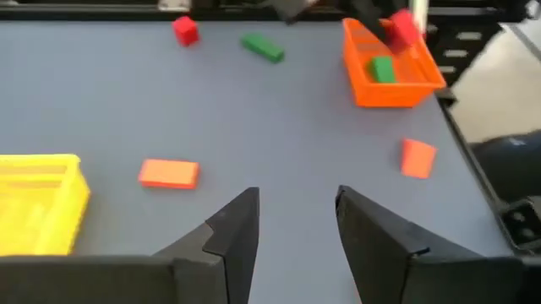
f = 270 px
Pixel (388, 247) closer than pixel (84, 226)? Yes
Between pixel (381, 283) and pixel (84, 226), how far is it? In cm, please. I get 33.5 cm.
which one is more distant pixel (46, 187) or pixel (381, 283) Pixel (46, 187) is the farther one.
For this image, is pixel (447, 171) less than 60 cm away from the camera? Yes
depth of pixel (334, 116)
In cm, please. Maybe 40.4 cm.
